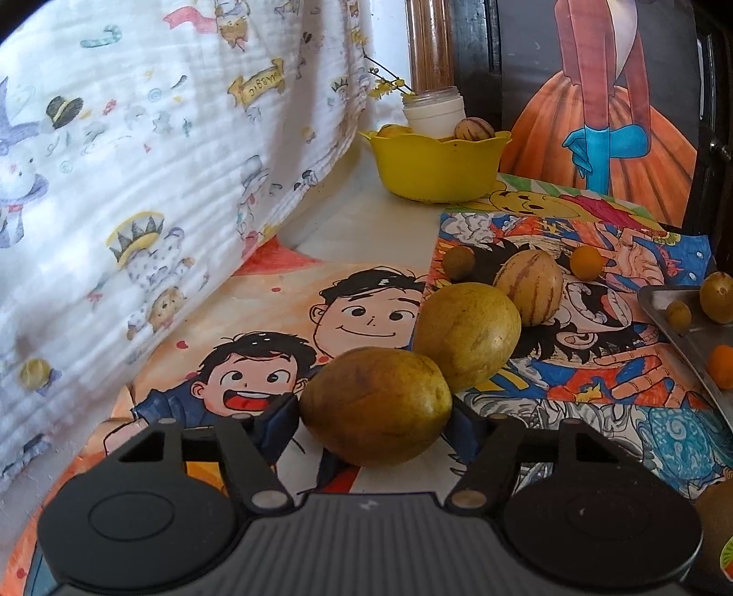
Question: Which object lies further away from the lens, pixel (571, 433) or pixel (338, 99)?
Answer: pixel (338, 99)

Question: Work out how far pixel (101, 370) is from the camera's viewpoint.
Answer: approx. 4.8 in

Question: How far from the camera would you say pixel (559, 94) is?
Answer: approx. 22.6 in

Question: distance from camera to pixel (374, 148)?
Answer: approx. 16.2 in

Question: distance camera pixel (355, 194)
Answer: approx. 18.4 in

